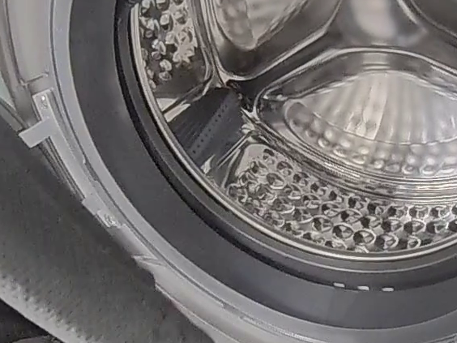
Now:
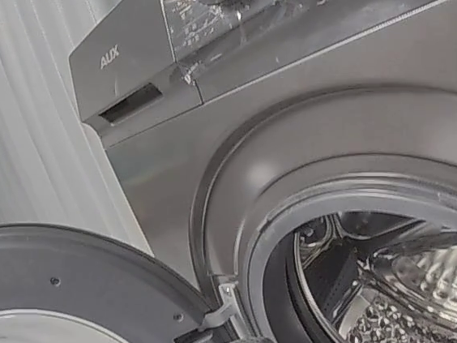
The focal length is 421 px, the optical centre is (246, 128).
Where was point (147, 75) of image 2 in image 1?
out of view
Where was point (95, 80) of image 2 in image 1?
out of view
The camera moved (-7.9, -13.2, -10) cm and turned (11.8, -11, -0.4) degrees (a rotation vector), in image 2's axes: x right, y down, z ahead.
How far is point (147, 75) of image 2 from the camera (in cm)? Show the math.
Same point in image 1: out of view, so can't triangulate
Depth by eye ≈ 36.8 cm
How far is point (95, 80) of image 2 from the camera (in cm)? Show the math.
Same point in image 1: out of view, so can't triangulate
Depth by eye ≈ 44.2 cm
